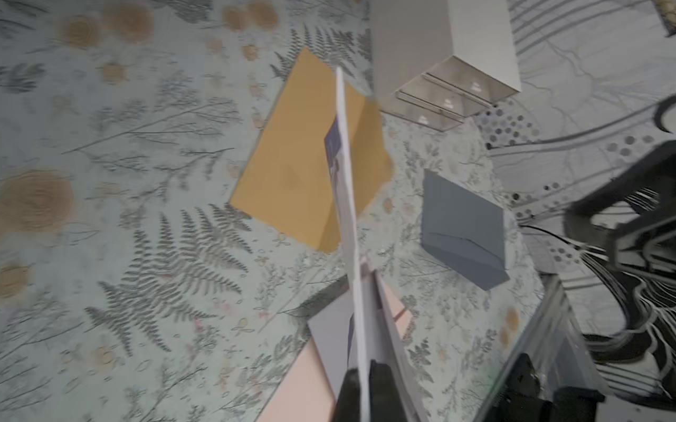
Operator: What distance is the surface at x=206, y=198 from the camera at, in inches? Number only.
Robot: 14.1
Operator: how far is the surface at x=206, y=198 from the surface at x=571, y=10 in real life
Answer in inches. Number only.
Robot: 24.3
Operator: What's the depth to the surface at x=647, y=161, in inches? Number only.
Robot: 6.9
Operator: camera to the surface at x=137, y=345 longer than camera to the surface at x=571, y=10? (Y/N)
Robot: N
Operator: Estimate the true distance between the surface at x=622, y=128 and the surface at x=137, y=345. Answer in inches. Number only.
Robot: 28.3
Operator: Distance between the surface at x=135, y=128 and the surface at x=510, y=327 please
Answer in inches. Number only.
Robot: 24.1
